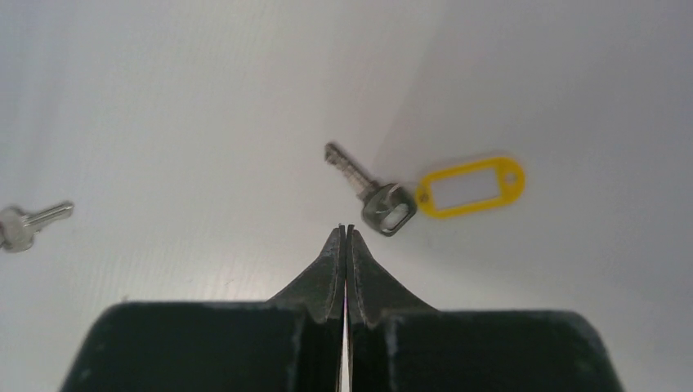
Depth comparison of the spot at [422, 25] and the spot at [131, 288]: the farther is the spot at [131, 288].
Judging by eye, the yellow tag seen at [513, 180] is 161 mm from the camera.
From the spot at [166, 134] to the yellow tag seen at [513, 180] it is 175 mm.
